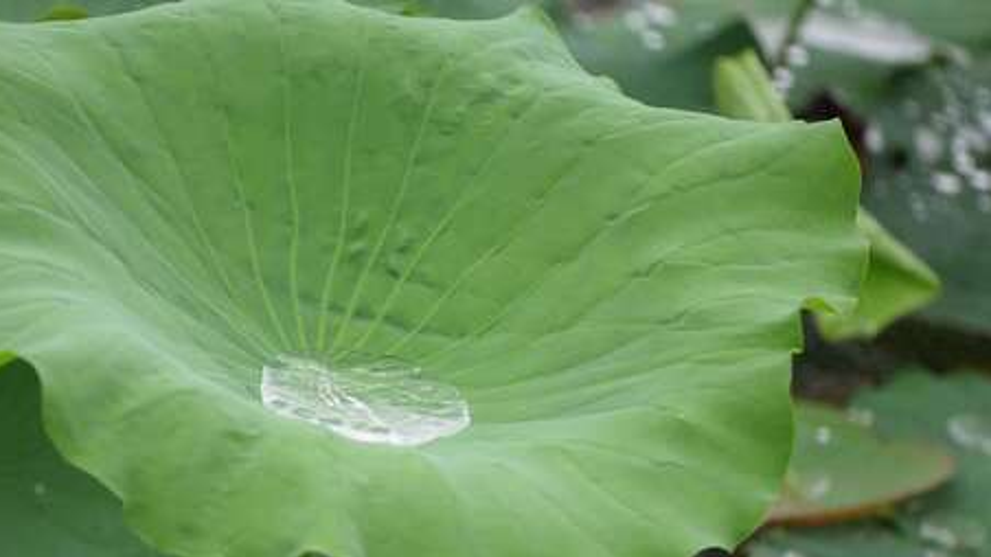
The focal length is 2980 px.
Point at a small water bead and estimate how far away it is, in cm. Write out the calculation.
Pixel: (365, 400)
Endpoints: (262, 382), (470, 417)
Apparent span = √((470 - 262)² + (417 - 382)²) = 211 px
True span ≈ 8.0 cm
Distance = focal length · true span / apparent span = 2980 · 8.0 / 211 = 113.0 cm
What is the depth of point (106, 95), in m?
1.19
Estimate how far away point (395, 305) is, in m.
1.18
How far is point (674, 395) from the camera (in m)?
1.10
